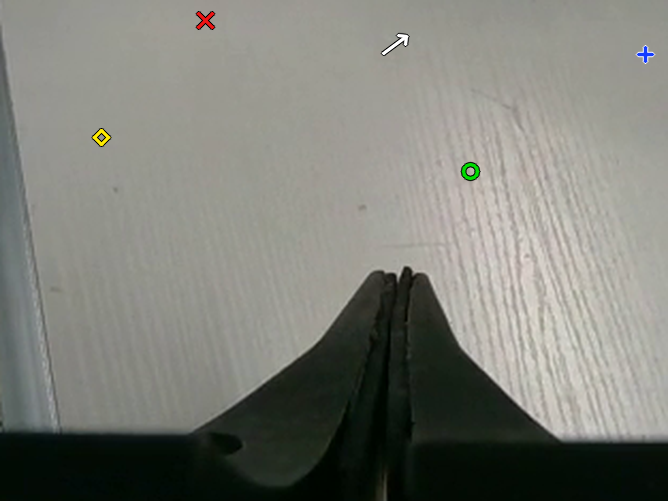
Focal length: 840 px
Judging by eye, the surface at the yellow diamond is 0.36 m from the camera.
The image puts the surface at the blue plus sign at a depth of 0.36 m.
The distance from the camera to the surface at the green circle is 0.35 m.
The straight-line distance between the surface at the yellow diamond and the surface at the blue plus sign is 0.24 m.
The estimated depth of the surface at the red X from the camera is 0.37 m.
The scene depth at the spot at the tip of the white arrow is 0.37 m.
